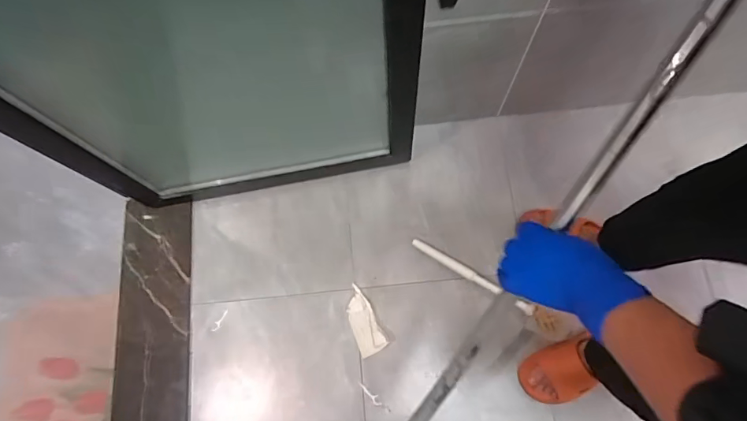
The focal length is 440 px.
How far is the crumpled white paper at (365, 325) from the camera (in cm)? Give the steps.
Edges: (352, 284), (383, 348)
Real size ≈ 16.2 cm
Apparent size = √((383 - 352)² + (348 - 284)²) = 71 px
Depth = focal length · real size / apparent size = 440 · 16.2 / 71 = 100.4 cm
